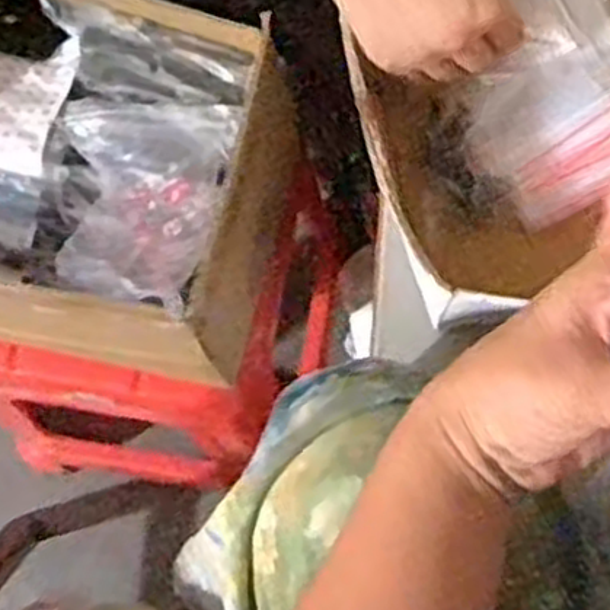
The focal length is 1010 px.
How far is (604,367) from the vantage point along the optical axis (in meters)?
0.328

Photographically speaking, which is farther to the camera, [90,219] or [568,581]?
[90,219]

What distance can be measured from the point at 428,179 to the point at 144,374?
0.437 meters

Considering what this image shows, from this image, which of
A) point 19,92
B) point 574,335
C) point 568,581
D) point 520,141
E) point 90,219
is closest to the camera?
point 574,335

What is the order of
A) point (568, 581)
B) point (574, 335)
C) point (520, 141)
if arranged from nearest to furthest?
point (574, 335), point (568, 581), point (520, 141)

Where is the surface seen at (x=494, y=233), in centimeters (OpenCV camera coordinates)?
(10.9, -4.1, 57.3)

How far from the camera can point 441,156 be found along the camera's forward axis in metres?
0.575

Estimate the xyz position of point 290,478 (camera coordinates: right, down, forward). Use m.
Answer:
(-0.006, 0.071, 0.424)

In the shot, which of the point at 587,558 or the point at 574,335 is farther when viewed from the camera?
the point at 587,558

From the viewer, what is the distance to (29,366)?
0.957 metres

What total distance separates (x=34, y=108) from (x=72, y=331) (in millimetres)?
181

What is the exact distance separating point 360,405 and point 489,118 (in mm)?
248

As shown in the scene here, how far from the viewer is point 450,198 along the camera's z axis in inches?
22.76

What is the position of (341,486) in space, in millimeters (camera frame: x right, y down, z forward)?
(15, 73, 413)

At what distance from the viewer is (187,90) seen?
0.777m

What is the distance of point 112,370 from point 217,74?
304mm

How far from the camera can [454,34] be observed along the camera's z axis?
20.03 inches

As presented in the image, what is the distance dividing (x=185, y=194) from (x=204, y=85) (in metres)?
0.095

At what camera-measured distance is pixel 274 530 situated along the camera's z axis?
433 millimetres

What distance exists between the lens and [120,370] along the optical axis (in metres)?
0.931

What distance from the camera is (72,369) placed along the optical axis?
943mm

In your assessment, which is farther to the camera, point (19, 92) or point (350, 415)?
point (19, 92)

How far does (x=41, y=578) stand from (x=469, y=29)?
1.012m
